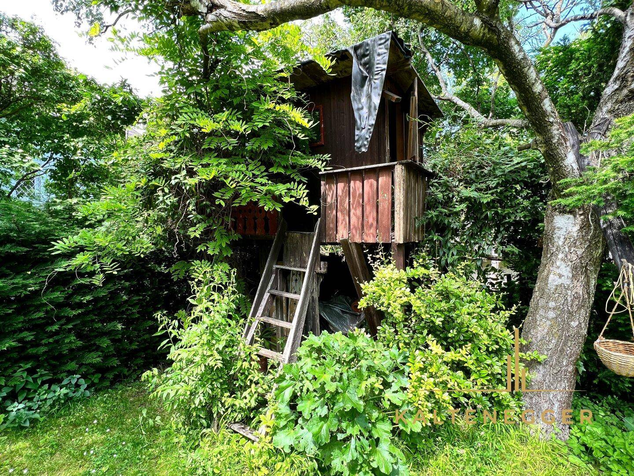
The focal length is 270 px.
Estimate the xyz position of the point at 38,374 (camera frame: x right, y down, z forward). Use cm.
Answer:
(-344, 168, 337)

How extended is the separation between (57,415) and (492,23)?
6262 mm

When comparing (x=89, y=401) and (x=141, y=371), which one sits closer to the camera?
(x=89, y=401)

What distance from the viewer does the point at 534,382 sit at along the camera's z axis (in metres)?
2.74

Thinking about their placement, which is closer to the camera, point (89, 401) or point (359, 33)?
point (89, 401)

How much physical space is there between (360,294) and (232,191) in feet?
6.73

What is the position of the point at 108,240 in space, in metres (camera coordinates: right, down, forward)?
(-2.40, 0.03, 3.15)

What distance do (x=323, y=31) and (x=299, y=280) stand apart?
10303 mm

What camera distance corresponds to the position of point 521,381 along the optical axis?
2609 mm

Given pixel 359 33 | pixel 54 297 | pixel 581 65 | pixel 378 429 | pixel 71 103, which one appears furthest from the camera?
pixel 359 33

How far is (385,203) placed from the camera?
3.10 meters

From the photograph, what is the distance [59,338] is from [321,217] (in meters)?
3.75

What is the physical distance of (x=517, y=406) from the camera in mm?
2576

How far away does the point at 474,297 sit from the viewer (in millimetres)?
2771

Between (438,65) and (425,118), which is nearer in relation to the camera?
(425,118)

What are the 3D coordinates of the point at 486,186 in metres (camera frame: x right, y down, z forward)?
(2.09, -0.63, 3.38)

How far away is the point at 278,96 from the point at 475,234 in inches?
120

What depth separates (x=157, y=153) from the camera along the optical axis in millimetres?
3361

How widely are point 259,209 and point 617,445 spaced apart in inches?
177

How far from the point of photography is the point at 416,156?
412 cm

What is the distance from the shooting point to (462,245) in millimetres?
3393

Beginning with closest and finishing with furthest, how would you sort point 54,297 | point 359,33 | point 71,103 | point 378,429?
point 378,429
point 54,297
point 71,103
point 359,33

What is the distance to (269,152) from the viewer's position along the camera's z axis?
3.54 m
